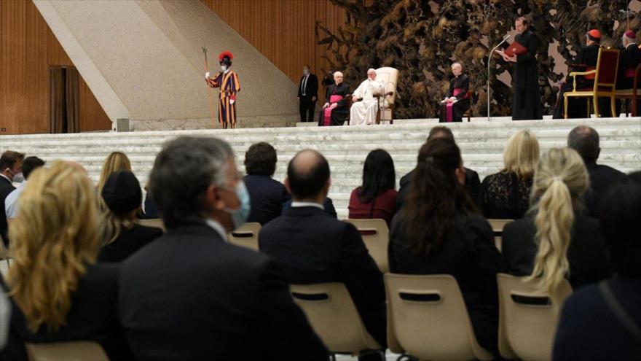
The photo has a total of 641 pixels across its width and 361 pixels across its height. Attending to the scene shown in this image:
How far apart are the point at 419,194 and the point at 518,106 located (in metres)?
15.5

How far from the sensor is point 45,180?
442 cm

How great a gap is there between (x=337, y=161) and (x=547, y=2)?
29.8 ft

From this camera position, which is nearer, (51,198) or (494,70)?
(51,198)

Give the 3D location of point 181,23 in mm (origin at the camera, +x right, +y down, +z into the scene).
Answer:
(-2600, -2934, 34469)

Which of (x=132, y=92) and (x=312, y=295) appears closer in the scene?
(x=312, y=295)

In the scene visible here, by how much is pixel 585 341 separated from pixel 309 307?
3.61 m

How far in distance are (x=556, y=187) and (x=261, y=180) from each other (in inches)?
181

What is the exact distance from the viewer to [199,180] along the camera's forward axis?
3.87m

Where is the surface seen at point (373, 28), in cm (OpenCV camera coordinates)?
(101, -292, 3525)

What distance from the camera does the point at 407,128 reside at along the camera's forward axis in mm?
20500

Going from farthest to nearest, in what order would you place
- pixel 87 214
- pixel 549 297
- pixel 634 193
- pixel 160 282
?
1. pixel 549 297
2. pixel 87 214
3. pixel 160 282
4. pixel 634 193

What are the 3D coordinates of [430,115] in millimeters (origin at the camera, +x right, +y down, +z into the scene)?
(1963, -1153, 32719)

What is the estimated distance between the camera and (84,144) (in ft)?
90.5

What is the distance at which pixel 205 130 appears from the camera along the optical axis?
26859 millimetres

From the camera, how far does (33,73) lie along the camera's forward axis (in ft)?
134

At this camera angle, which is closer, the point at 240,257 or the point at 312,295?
the point at 240,257

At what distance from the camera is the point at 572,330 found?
3311 mm

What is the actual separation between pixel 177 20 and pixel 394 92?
691 centimetres

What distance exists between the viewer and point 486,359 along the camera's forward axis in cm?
650

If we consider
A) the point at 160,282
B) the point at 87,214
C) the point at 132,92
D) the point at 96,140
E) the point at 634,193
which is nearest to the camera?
the point at 634,193

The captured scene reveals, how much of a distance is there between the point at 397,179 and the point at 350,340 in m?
12.4

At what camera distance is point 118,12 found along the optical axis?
33.1 metres
